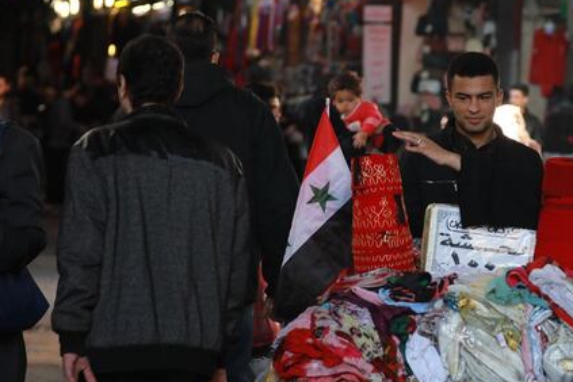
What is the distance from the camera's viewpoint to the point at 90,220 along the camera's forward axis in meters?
5.00

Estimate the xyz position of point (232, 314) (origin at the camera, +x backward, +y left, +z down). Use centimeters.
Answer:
(-521, 17, 39)

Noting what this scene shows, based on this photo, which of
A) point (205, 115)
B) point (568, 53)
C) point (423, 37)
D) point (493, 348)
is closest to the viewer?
point (493, 348)

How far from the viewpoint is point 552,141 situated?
18.4 metres

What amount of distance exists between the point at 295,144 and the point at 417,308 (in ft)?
47.7

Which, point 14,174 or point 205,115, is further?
point 205,115

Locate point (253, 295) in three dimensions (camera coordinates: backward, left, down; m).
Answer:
(-5.63, 0.11, 0.36)

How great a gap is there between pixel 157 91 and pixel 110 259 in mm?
566

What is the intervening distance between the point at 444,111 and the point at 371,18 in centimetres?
168

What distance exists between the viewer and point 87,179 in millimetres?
5000

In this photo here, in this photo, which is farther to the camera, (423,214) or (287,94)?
(287,94)

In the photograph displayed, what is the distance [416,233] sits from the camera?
18.1 ft

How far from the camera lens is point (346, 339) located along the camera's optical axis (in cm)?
489

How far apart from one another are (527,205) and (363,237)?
546mm

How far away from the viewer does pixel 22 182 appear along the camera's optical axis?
17.0 feet

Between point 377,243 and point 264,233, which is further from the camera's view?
point 264,233

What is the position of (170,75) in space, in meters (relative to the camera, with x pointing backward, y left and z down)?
(-5.21, 0.36, -0.36)

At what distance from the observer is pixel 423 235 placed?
5.36 m

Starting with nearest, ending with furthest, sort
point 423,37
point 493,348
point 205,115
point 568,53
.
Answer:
point 493,348
point 205,115
point 568,53
point 423,37

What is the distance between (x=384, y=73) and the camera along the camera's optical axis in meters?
21.8

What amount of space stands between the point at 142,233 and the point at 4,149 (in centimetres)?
55

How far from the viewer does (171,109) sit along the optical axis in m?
5.24

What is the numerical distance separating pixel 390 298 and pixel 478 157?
59 cm
